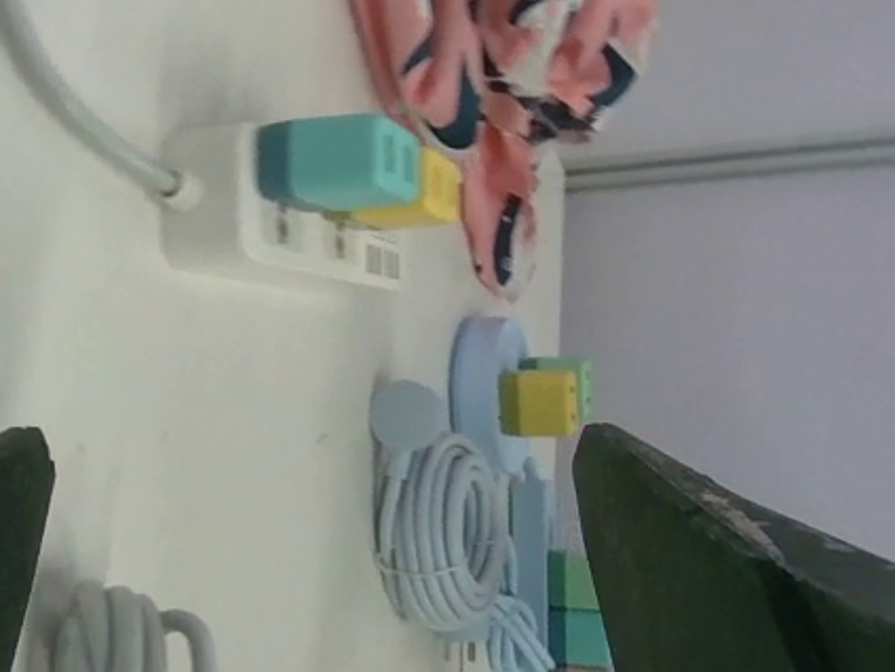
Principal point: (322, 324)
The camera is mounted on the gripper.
<question>Could you estimate the x, y, z coordinates of the round blue socket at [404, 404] relative to the camera? I'd like them in millimetres, and the axes are x right, y down, z forward.</question>
<answer>(42, 41, 469)</answer>
<question>Please provide the x, y, z coordinates, in millimetres, of the yellow plug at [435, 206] in a frame centered at the closed fingertips of the gripper and aligned with the camera (x right, y down, z forward).</question>
<answer>(45, -64, 203)</answer>
